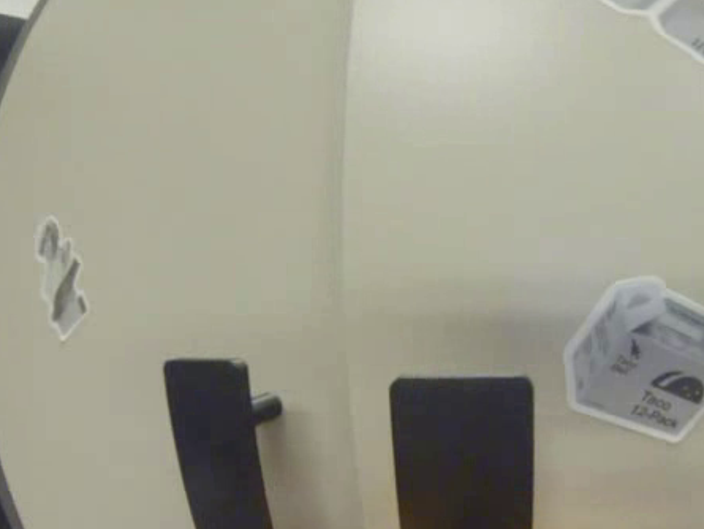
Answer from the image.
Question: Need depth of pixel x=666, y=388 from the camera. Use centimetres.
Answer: The depth is 12.1 centimeters.

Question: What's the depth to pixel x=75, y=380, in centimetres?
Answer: Close to 21.3 centimeters.

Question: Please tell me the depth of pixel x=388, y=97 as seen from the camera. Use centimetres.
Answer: Pixel x=388, y=97 sits about 15.6 centimeters away.

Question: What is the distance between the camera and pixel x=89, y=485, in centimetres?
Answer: It's 21.1 centimeters away.

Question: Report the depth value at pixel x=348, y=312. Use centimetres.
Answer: 15.6 centimeters, roughly.

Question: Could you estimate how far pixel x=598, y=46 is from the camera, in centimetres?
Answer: About 13.4 centimeters from the camera.

